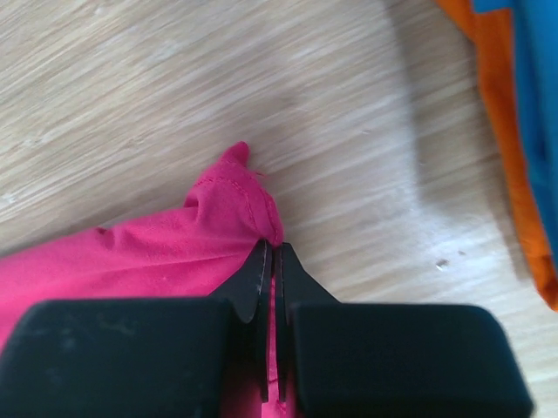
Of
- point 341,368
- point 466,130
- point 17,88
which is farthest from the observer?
point 17,88

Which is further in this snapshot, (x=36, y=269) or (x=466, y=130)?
(x=36, y=269)

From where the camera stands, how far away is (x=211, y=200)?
14.5cm

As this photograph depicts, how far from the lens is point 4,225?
175 mm

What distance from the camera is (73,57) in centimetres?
14.8

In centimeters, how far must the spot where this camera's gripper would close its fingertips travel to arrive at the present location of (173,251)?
4.5

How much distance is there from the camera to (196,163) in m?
0.153

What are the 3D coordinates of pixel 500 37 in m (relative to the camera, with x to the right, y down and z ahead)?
(0.067, -0.053, 0.103)

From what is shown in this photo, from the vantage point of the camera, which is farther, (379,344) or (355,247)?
(355,247)

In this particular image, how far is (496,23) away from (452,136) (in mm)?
43

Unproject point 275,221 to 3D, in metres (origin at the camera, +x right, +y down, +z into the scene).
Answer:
(-0.002, 0.006, 0.150)

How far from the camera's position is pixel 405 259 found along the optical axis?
5.92 inches

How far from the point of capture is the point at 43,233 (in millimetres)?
173

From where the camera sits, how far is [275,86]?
5.50 inches

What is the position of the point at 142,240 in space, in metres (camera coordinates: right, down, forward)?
(-0.062, 0.015, 0.153)

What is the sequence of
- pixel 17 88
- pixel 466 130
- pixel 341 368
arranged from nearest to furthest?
pixel 341 368, pixel 466 130, pixel 17 88

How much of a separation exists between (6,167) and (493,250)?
23.0 cm

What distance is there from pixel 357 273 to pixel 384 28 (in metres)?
0.102

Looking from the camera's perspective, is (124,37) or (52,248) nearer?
(124,37)

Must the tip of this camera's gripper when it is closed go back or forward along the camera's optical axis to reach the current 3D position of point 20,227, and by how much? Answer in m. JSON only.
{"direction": "forward", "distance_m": 0.025}

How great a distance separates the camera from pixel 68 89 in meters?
0.152

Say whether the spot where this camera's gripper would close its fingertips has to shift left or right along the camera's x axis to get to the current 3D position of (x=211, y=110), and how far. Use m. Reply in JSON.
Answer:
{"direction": "left", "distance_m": 0.027}

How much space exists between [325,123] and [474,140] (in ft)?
0.195

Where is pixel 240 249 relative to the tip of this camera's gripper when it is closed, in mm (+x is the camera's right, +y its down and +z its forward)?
(-15, 0, 1)

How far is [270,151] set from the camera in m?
0.147

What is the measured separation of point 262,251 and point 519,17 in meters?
0.100

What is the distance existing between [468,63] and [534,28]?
61mm
